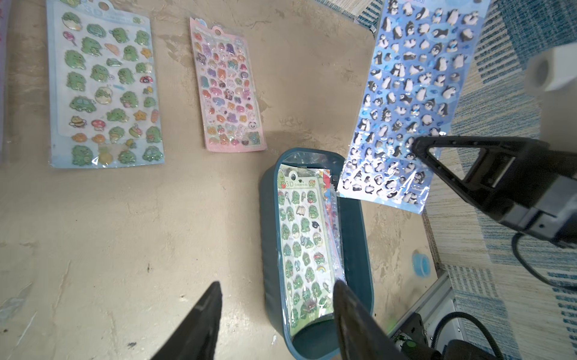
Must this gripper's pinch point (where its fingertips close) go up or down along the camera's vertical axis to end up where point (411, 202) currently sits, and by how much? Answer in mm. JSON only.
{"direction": "up", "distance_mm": 22}

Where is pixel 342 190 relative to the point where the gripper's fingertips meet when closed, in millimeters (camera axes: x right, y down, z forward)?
(76, -33, 147)

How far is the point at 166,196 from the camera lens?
0.784ft

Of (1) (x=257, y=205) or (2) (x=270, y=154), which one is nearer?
(1) (x=257, y=205)

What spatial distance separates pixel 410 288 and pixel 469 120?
0.425m

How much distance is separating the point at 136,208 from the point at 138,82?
0.470 feet

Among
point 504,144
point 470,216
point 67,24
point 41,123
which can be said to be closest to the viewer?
point 504,144

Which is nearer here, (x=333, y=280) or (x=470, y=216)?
(x=333, y=280)

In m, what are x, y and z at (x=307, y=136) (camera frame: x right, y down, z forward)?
(0.054, -0.068, 0.381)

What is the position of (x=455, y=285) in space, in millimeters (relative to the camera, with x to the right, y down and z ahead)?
(495, 290, 562)

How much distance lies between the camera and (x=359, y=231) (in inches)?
12.69

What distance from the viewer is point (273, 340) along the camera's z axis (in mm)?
269

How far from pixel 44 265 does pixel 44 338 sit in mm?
57

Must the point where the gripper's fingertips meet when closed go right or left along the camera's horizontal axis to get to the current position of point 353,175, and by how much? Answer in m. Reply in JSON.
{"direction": "right", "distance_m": 0.088}

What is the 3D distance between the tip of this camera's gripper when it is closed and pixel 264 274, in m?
0.204

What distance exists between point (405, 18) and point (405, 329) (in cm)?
50.7

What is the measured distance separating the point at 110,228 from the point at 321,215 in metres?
0.260

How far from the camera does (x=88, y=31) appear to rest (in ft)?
0.751

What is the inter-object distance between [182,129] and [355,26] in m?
0.571

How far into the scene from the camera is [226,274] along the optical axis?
0.255m

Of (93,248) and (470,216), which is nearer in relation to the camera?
(93,248)

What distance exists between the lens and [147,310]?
0.689 ft

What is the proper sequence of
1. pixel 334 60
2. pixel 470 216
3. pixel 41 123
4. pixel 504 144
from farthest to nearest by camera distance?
1. pixel 470 216
2. pixel 334 60
3. pixel 41 123
4. pixel 504 144

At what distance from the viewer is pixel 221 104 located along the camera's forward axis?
0.299 meters

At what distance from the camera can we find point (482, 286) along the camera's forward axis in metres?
0.519

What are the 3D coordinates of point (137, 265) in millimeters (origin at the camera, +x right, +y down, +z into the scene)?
(-149, 91, 213)

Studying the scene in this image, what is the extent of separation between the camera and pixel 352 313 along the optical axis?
7.5 centimetres
